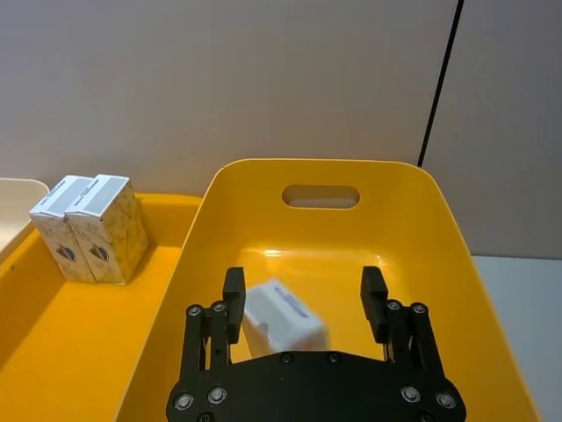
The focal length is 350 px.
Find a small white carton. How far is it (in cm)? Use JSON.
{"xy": [49, 219], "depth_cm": 31.0}
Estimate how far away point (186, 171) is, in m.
0.365
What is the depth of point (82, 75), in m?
0.307
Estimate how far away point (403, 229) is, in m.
0.355
